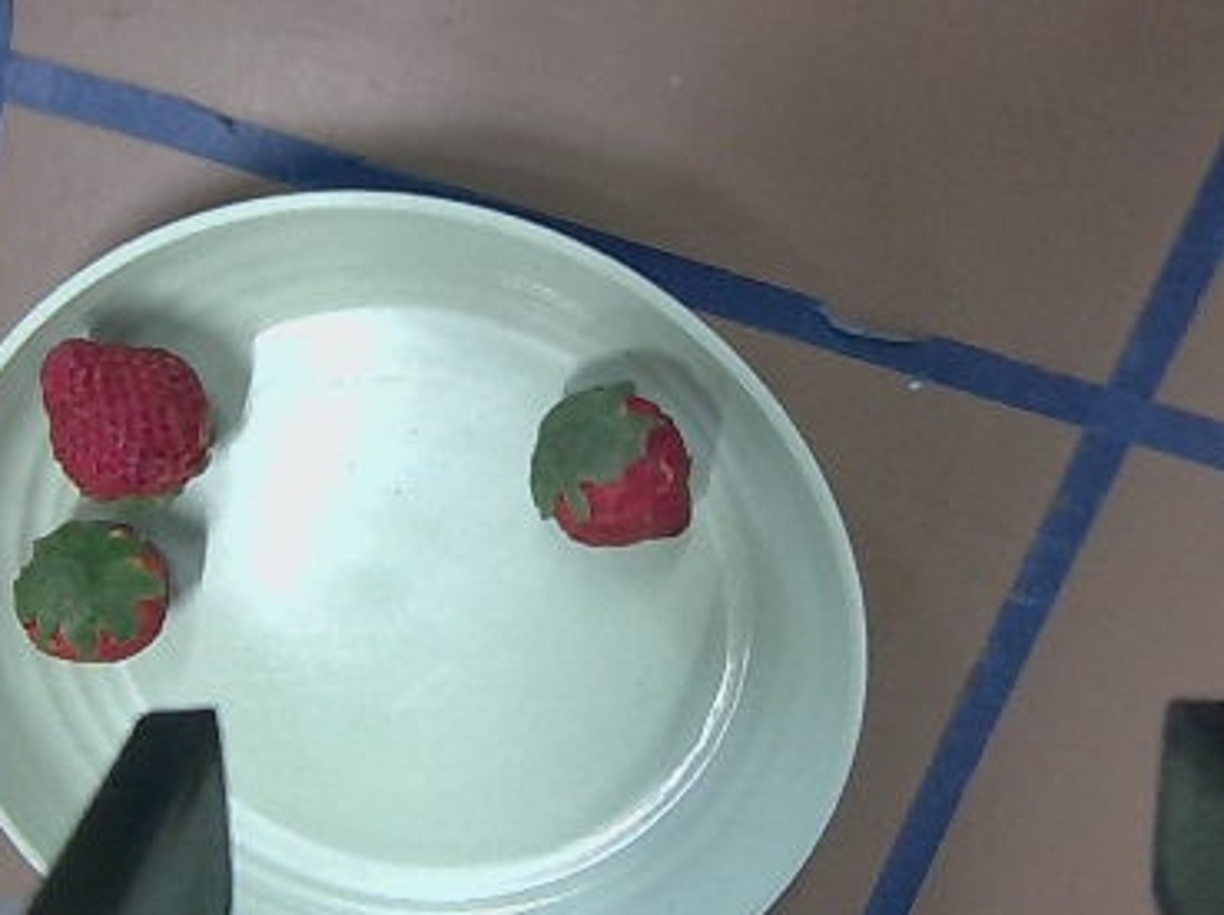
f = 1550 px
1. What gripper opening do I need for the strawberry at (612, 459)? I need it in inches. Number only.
1.2
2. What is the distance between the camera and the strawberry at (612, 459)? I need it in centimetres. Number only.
29.4
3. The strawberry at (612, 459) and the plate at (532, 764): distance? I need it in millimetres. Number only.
85
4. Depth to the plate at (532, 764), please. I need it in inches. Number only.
13.4
